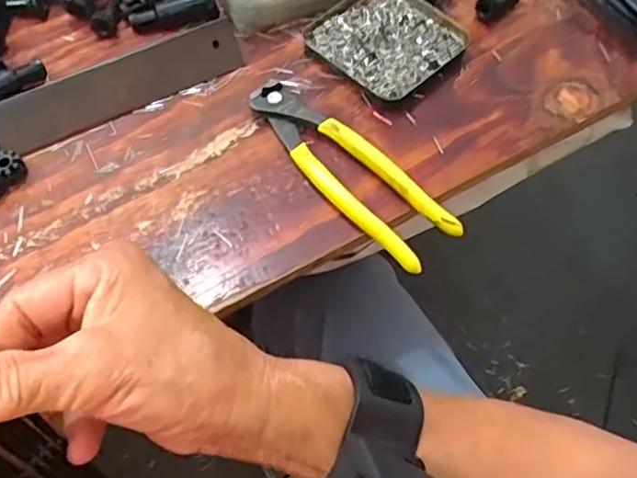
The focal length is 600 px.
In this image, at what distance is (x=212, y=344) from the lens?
0.755 ft

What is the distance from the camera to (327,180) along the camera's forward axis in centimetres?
37.8

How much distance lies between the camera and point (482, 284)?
113.8 cm

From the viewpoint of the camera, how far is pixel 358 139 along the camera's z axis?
1.272ft

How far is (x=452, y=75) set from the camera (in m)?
0.43

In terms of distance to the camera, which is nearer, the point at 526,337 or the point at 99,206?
the point at 99,206

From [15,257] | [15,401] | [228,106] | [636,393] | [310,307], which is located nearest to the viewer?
[15,401]

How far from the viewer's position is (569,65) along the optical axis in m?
0.43

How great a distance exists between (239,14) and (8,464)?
329 millimetres

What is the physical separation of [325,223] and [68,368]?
0.20 m

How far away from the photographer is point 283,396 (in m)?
0.24

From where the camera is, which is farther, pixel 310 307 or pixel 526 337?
pixel 526 337

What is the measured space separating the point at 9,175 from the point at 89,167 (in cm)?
4.8

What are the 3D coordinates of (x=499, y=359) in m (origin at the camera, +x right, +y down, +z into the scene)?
(0.326, 0.218, 1.077)

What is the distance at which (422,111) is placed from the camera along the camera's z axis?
412 mm

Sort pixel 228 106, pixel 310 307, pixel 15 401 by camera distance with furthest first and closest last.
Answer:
pixel 310 307, pixel 228 106, pixel 15 401

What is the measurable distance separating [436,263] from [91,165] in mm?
859

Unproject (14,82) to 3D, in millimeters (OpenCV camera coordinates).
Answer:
(-209, -108, 408)

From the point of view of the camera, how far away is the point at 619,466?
0.28 m

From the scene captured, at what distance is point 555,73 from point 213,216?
0.26 meters

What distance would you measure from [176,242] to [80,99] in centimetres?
12.5

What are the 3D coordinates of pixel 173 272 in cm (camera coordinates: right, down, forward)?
(-8.8, 2.0, 36.2)

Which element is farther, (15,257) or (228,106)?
(228,106)
